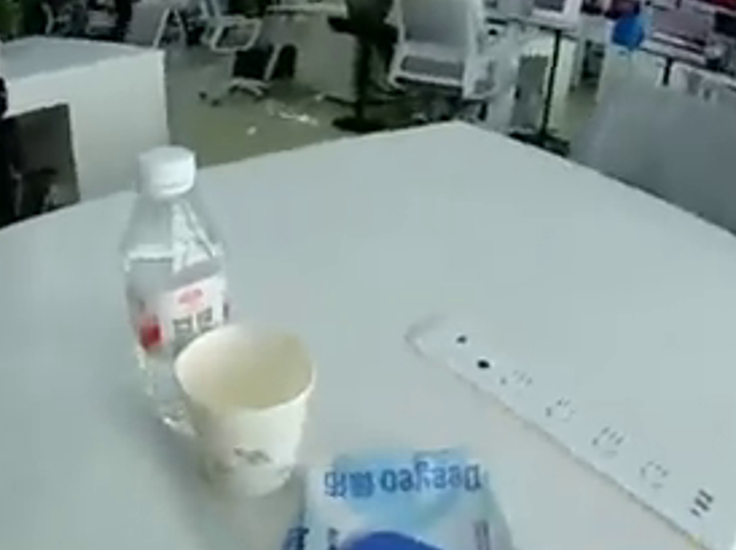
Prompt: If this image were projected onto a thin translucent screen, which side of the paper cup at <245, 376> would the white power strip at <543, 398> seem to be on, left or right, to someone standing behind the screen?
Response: Left

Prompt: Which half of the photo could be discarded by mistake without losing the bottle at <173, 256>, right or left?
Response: Right

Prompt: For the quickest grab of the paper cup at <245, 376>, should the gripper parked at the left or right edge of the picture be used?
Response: Left

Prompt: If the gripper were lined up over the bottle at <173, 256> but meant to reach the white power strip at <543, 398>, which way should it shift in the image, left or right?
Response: Right

